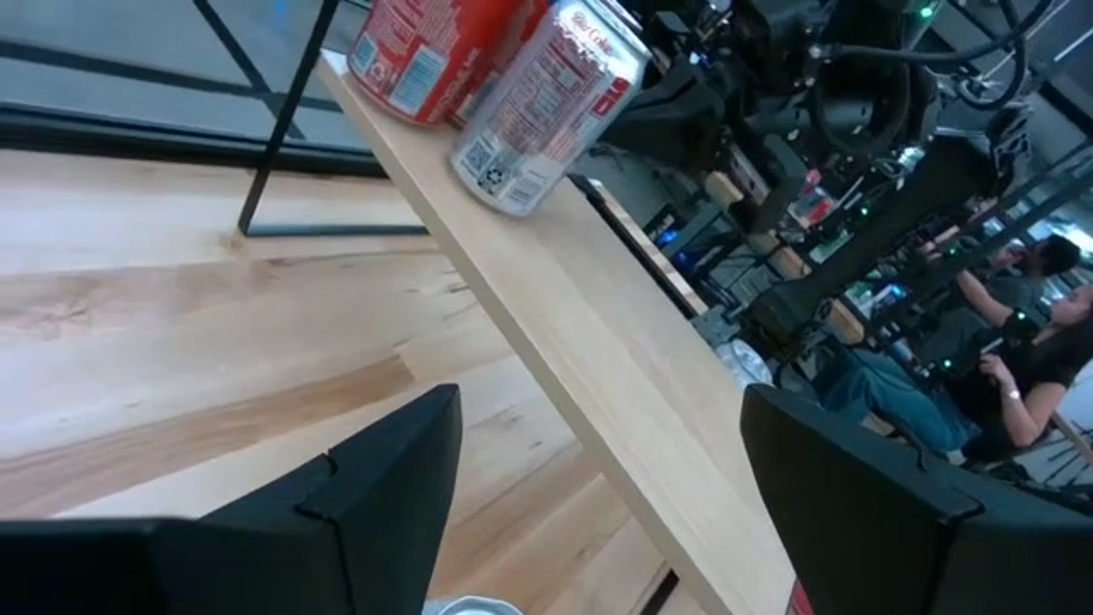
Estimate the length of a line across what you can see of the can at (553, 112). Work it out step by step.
Actual size ≈ 5.8 cm
Edges: (506, 73), (591, 144)
Size in pixels = √((591 - 506)² + (144 - 73)²) = 111 px
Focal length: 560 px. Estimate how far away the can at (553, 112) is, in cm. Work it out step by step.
Depth = focal length × actual size / size in pixels = 560 × 5.8 / 111 = 29.3 cm
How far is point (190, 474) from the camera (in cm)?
28.4
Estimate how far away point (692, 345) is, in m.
0.414
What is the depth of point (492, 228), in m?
0.334
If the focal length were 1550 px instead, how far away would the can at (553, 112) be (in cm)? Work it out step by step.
Depth = focal length × actual size / size in pixels = 1550 × 5.8 / 111 = 81.0 cm
